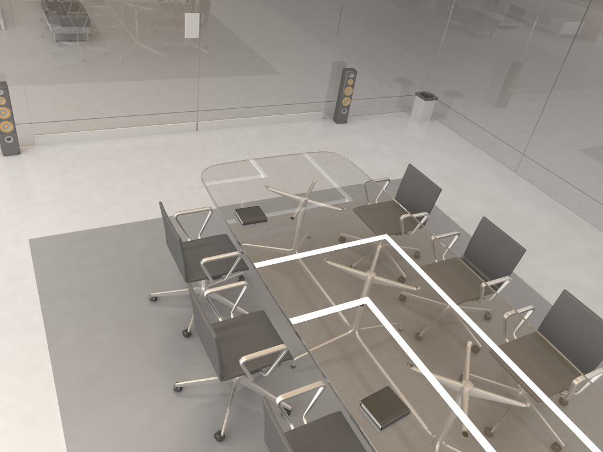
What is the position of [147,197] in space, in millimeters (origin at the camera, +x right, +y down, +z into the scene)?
(-1439, -267, 4879)

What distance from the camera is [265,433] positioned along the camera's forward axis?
253cm

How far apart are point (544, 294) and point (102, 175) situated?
13.8 feet

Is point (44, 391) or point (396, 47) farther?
point (396, 47)

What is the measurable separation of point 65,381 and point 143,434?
2.06 ft

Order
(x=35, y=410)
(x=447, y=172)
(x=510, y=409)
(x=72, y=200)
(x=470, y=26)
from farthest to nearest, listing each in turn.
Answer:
(x=470, y=26)
(x=447, y=172)
(x=72, y=200)
(x=35, y=410)
(x=510, y=409)

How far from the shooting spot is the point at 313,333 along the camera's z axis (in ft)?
9.24

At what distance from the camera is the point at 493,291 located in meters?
3.33

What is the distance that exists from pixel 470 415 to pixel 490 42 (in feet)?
17.2

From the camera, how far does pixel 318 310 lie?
2964mm

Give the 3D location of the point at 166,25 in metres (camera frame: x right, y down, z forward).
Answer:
(-1.36, -2.02, 5.26)

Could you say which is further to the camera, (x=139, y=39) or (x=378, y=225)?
(x=139, y=39)

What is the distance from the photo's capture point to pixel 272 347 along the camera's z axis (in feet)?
9.17

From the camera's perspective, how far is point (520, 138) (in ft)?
20.5

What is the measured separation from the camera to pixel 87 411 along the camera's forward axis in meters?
3.04

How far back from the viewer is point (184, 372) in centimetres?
336

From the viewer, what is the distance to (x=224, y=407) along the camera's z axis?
319cm

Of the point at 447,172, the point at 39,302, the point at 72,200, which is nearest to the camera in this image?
the point at 39,302

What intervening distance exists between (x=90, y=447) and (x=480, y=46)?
609 cm

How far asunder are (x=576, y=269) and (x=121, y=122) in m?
4.84

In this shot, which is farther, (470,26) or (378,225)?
(470,26)

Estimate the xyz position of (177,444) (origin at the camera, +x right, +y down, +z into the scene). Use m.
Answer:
(-0.70, 1.24, 2.96)

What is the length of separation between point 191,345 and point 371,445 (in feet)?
5.30
